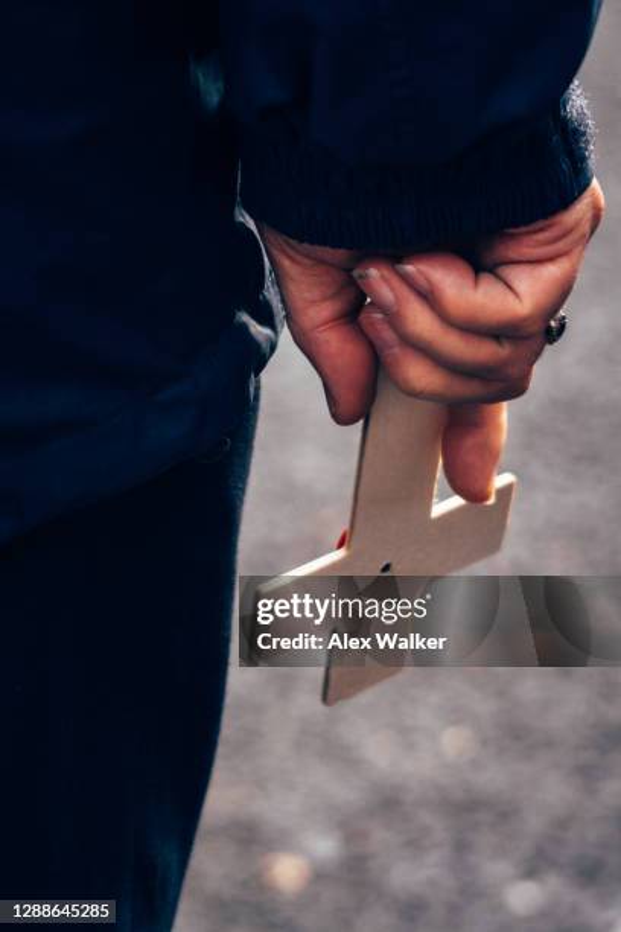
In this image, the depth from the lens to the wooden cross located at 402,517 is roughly 89.1 cm.
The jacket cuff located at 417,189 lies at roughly 77.6 cm from the camera.
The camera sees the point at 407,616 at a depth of 91.9 cm.
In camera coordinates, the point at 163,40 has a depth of 76.8 cm.
